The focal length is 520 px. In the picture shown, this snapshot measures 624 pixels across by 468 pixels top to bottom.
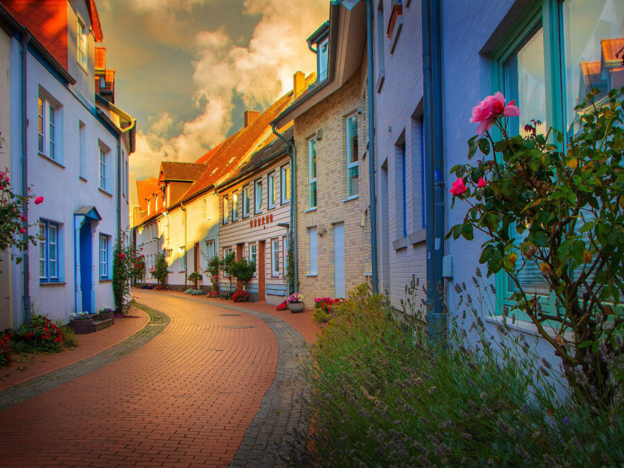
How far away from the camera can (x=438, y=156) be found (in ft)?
16.9

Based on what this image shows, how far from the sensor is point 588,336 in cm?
231

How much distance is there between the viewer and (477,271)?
2.88m

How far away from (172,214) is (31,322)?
2710 centimetres

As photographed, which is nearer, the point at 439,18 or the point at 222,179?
the point at 439,18

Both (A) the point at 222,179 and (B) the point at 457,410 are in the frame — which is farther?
(A) the point at 222,179

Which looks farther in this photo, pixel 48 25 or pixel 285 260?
pixel 285 260

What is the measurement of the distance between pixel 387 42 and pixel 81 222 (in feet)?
28.2

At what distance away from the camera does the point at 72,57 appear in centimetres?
1299

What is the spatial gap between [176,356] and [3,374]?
2666 millimetres

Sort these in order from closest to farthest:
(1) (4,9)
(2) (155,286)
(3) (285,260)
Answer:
1. (1) (4,9)
2. (3) (285,260)
3. (2) (155,286)

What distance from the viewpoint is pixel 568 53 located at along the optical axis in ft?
10.0

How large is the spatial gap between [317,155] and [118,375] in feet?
36.6

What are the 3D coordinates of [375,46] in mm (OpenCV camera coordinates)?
(1295, -3799, 10578)

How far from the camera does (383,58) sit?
9896mm

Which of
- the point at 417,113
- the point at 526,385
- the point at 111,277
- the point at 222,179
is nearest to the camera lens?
the point at 526,385

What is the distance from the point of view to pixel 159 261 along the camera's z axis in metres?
37.3

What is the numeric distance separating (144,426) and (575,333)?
164 inches

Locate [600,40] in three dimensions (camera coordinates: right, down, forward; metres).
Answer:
(1.52, -1.02, 2.72)

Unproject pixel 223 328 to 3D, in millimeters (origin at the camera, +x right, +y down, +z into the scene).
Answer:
(-2208, 2363, 13135)

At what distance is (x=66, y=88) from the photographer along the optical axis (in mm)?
12505

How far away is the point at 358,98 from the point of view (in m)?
14.8

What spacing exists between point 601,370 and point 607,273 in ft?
1.91
